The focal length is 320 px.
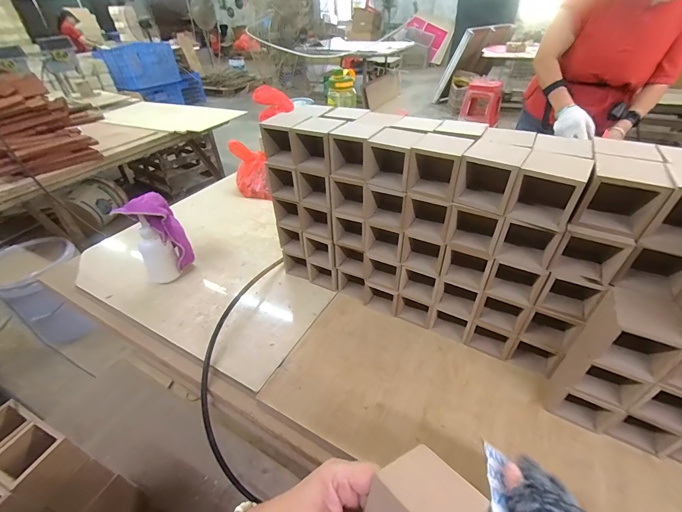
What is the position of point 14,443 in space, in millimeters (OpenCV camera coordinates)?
(-397, 228, 386)

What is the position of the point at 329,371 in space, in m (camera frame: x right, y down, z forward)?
(-0.018, 0.176, 0.485)

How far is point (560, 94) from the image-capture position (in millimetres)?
1052

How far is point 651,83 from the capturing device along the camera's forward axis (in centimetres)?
102.8

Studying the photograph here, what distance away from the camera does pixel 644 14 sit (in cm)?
93.6

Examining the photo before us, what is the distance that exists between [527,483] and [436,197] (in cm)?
30.0

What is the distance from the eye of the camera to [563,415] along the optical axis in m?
0.42

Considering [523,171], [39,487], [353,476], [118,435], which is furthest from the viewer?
[118,435]

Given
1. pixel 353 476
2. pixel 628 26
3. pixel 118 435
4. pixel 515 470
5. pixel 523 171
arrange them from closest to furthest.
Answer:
pixel 353 476 < pixel 515 470 < pixel 523 171 < pixel 118 435 < pixel 628 26

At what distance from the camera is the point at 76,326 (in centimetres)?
135.7

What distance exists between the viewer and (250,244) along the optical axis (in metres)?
0.74

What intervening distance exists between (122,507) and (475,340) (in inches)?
23.79

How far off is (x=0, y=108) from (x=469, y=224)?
1612 millimetres

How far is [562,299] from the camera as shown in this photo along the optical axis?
42.5 cm

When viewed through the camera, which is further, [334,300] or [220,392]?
[334,300]

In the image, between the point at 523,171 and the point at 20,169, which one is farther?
the point at 20,169

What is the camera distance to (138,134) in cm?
139.0

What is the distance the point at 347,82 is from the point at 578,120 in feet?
2.46

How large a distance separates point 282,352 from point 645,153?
53.3 cm

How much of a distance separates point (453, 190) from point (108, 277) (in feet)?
2.25

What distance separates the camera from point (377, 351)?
1.673 feet

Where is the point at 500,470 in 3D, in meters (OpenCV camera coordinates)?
(0.135, 0.182, 0.270)

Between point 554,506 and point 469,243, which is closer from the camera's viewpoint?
point 554,506
